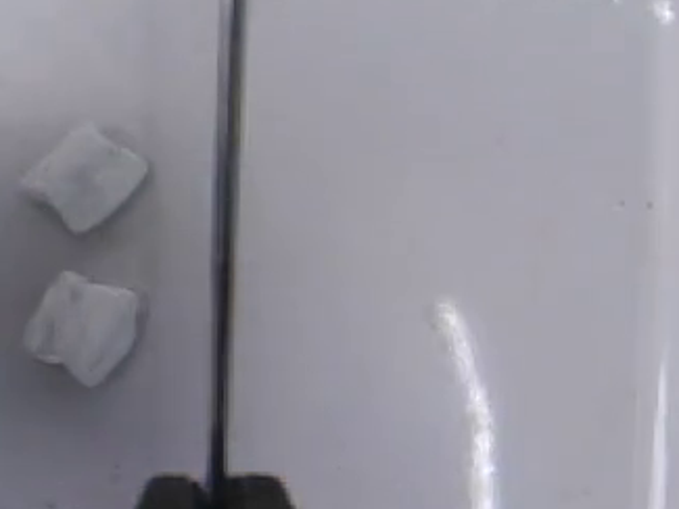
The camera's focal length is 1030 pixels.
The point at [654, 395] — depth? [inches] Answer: I'd say 11.0 in.
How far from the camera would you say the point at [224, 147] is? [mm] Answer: It's 294 mm away.
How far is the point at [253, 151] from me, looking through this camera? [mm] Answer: Estimated at 296 mm.
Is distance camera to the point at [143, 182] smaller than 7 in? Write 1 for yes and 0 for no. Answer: 0
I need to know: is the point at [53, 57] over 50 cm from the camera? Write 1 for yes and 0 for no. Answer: 0
